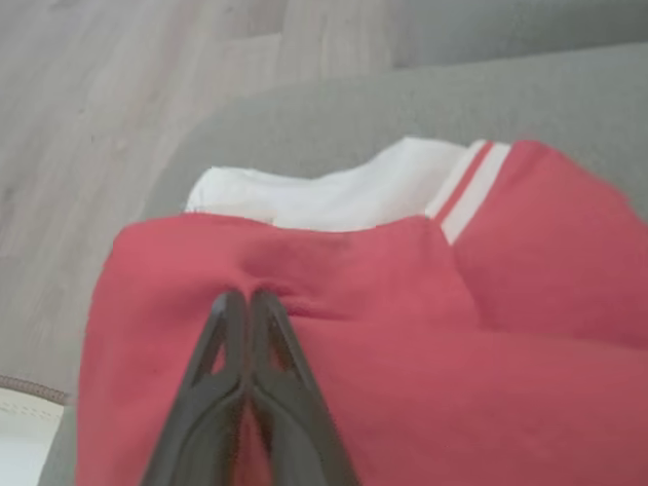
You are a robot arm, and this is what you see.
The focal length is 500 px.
Operator: distance from camera to pixel x=204, y=67?
Robot: 106.8 centimetres
Operator: in the picture how much farther away pixel x=226, y=61 is than pixel x=461, y=140
Robot: 79.5 centimetres
Operator: Need the camera-distance difference: pixel x=74, y=312 minus pixel x=524, y=292.
Robot: 54.1 centimetres
Operator: Depth check: which is nearer the camera, pixel x=427, y=159 or pixel x=435, y=228?
Robot: pixel x=435, y=228
